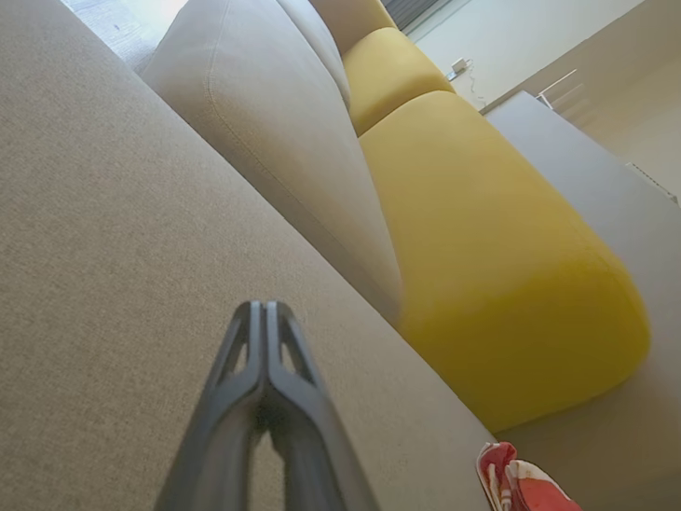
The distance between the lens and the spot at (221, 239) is 13 inches.
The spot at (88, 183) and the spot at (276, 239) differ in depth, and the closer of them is the spot at (88, 183).
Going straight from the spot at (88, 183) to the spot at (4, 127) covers 2 inches.
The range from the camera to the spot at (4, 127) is 8 inches.
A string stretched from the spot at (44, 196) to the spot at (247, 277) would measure 6 inches.
